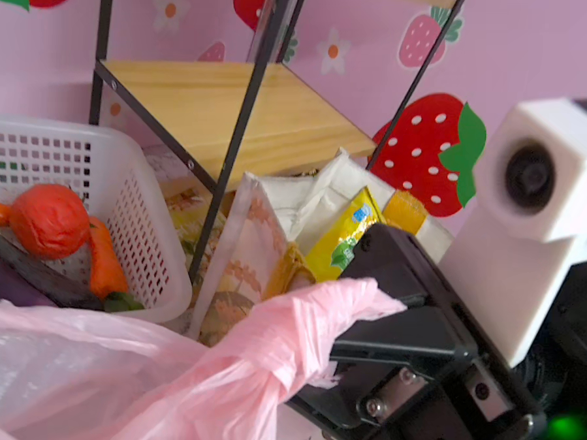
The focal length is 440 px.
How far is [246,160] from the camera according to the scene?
0.45m

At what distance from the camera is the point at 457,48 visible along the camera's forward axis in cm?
64.4

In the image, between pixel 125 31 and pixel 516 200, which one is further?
pixel 125 31

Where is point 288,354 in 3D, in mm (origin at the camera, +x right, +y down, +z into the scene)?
(-2, 35, 115)

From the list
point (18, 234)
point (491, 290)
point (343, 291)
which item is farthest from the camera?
point (18, 234)

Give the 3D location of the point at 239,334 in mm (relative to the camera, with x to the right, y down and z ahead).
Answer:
(-15, 31, 121)

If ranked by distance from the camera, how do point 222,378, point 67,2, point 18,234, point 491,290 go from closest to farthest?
point 222,378 → point 491,290 → point 18,234 → point 67,2

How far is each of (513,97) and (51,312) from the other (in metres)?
0.63

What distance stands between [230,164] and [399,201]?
17.0cm

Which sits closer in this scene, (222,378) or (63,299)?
(222,378)

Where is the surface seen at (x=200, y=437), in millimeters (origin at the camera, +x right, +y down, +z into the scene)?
(-25, 53, 107)

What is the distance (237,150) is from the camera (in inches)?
15.02

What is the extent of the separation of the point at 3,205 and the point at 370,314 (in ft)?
1.55

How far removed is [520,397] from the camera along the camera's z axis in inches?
6.12

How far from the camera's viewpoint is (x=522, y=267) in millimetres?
159

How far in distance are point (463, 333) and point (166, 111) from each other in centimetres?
37.4

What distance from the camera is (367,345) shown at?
5.72 inches

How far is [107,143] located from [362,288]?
0.45 meters

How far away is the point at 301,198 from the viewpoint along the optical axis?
383 mm

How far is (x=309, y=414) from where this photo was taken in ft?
0.54

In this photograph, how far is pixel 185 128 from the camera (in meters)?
0.44

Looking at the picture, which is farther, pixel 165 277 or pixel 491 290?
pixel 165 277

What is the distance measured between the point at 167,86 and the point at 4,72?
0.20 meters
